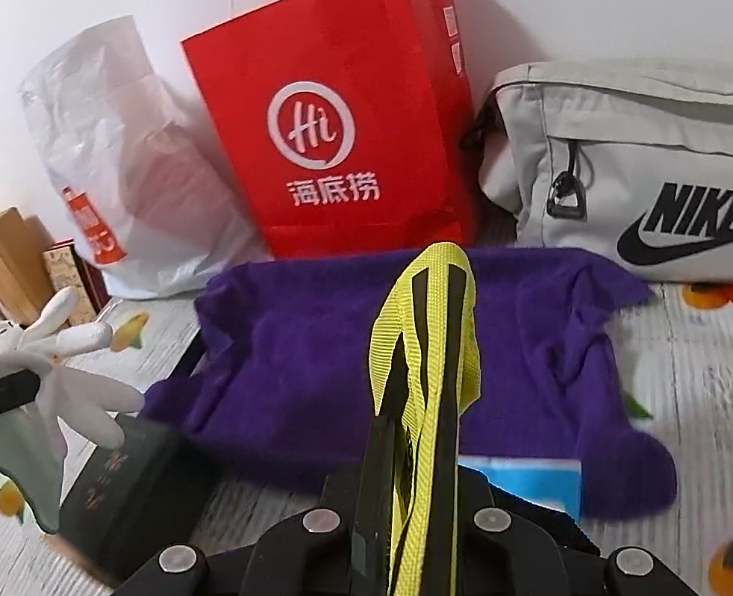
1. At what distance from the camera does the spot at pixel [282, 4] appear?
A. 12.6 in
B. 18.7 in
A
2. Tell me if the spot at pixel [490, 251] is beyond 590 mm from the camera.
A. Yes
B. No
B
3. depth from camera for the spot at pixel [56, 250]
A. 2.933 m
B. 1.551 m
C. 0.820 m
C
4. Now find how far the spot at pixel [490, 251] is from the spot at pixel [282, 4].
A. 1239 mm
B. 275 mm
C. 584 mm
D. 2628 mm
B
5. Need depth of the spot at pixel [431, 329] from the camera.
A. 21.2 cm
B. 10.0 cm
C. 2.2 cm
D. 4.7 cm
B
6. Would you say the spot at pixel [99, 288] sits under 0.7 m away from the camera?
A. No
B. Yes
A
